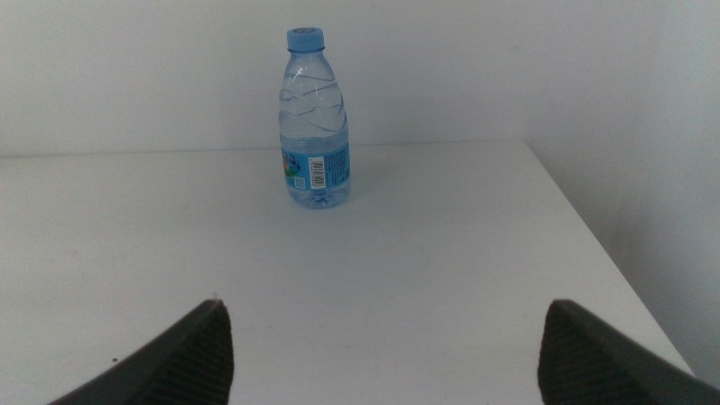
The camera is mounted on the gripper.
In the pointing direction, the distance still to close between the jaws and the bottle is 36.0 centimeters.
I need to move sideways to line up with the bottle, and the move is 5.0 centimeters left.
